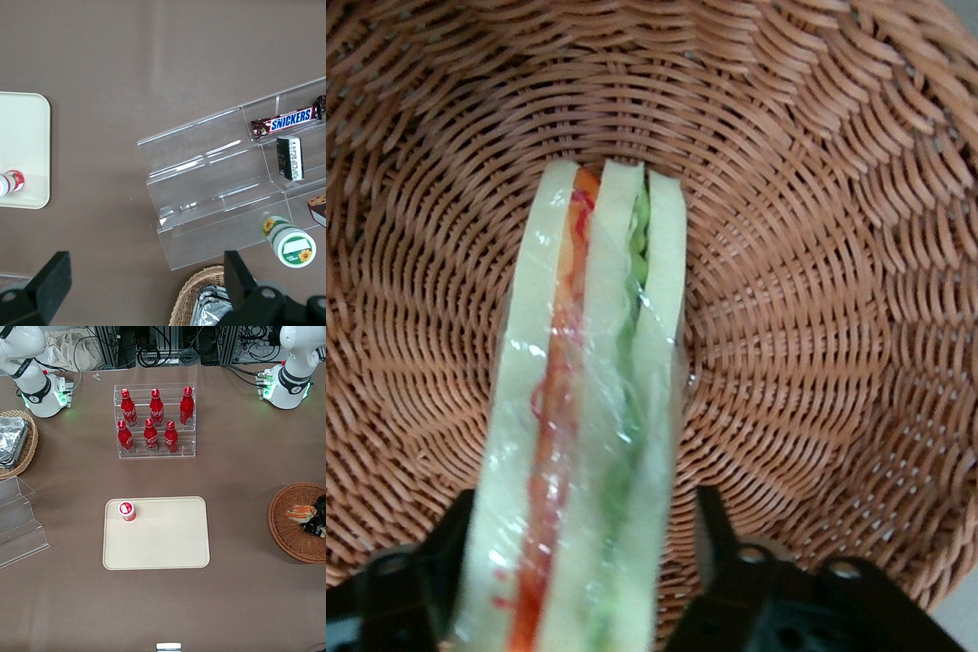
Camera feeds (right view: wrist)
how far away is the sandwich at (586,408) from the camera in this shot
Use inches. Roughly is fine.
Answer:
5 in
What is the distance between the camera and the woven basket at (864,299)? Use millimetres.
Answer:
195 mm
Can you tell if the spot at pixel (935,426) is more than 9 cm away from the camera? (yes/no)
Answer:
Yes
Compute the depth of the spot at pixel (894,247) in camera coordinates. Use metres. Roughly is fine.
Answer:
0.18 m
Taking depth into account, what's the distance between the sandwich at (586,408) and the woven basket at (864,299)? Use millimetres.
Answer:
117 mm
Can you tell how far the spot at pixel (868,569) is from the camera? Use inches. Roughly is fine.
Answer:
4 in
